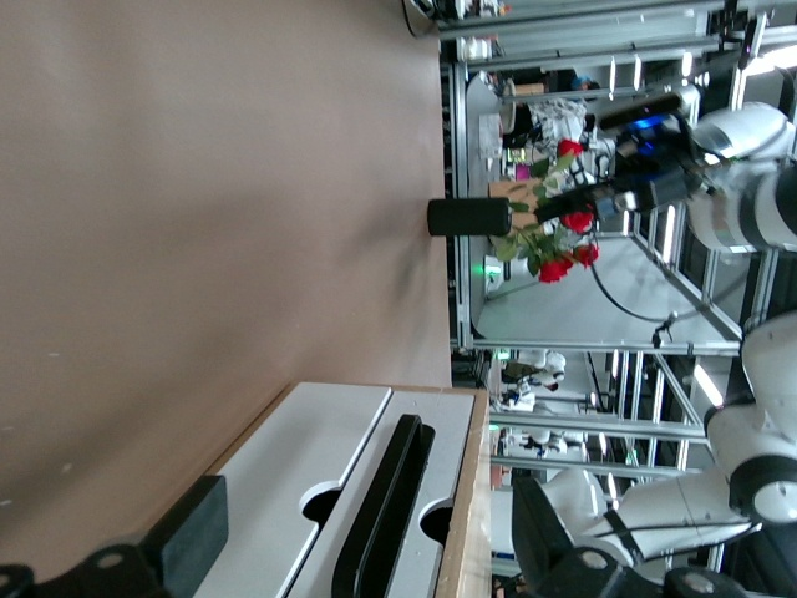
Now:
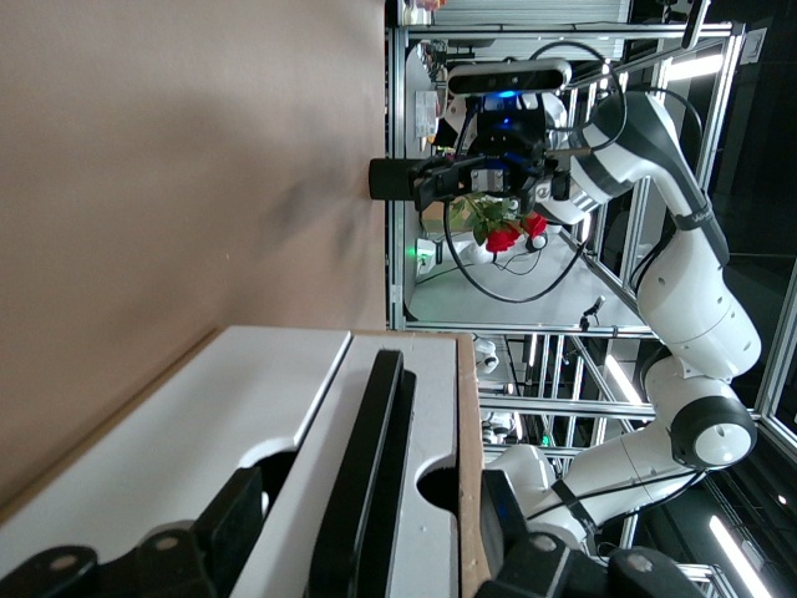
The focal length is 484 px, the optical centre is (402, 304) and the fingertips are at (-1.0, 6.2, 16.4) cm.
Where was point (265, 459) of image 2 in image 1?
[317, 496]
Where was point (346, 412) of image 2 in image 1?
[375, 462]
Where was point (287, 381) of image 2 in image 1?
[339, 434]
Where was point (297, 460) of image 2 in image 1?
[340, 497]
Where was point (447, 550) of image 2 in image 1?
[431, 569]
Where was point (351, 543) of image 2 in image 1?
[357, 561]
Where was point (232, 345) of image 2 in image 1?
[301, 400]
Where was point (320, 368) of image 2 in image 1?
[364, 422]
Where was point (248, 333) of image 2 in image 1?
[314, 388]
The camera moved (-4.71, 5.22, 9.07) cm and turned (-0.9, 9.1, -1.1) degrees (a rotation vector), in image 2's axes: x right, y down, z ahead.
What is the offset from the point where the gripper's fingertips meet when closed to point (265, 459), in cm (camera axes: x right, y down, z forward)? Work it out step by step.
In image 1: (317, 496)
Lens distortion: small
Without the rotation = (317, 496) rotated by (0.9, -9.1, 1.1) degrees = (232, 493)
Parallax in y = 493 - 459 = 34 px
Pixels from centre = 493 - 304 = 189 px
Depth = (focal length * move down - pixels from centre * move ahead) / parallax = (484 * 5.22 - 189 * 9.07) / 34 = (2526.48 - 1714.23) / 34 = 812.25 / 34 = 23.9 cm
Right of the camera = (x - centre x) * depth / focal length = (265 - 402) * 23.9 / 484 = -6.8 cm
Down from the camera = (y - centre y) * depth / focal length = (459 - 304) * 23.9 / 484 = 7.7 cm
Offset = (right, down, depth) - fingertips = (-6.8, 7.7, 23.9) - (-1.0, 6.2, 16.4) = (-5.8, 1.5, 7.5) cm
Is that point where the fingertips would close? no
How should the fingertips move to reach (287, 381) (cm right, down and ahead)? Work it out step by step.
In image 1: (339, 434)
Lens distortion: small
Without the rotation = (339, 434) rotated by (0.9, -9.1, 1.1) degrees = (256, 428)
Parallax in y = 428 - 381 = 47 px
Pixels from centre = 428 - 304 = 124 px
Depth = (focal length * move down - pixels from centre * move ahead) / parallax = (484 * 5.22 - 124 * 9.07) / 47 = (2526.48 - 1124.68) / 47 = 1401.8 / 47 = 29.8 cm
Right of the camera = (x - centre x) * depth / focal length = (287 - 402) * 29.8 / 484 = -7.1 cm
Down from the camera = (y - centre y) * depth / focal length = (381 - 304) * 29.8 / 484 = 4.7 cm
Offset = (right, down, depth) - fingertips = (-7.1, 4.7, 29.8) - (-1.0, 6.2, 16.4) = (-6.1, -1.5, 13.4) cm
Is that point where the fingertips would close? no
